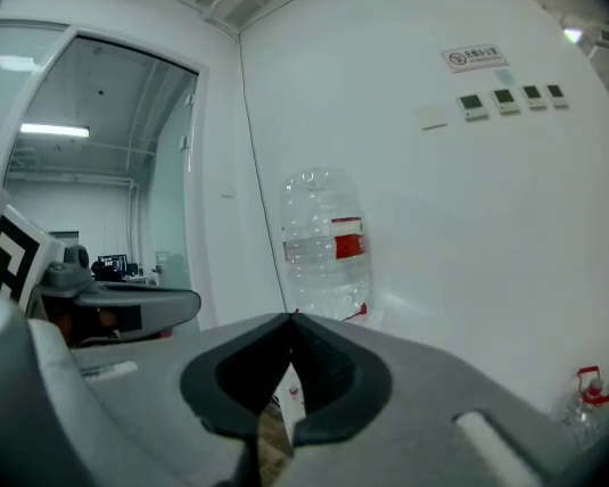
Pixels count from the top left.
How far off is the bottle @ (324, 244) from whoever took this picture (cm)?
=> Around 43.3 cm.
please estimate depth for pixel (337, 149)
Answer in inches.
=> Depth: 24.3 in.
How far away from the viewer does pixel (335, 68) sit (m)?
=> I'd say 0.556 m.
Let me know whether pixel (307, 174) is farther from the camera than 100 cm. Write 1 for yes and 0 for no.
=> 0
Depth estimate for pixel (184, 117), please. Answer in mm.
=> 799 mm from the camera.
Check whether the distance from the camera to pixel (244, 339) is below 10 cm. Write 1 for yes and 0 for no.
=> 1
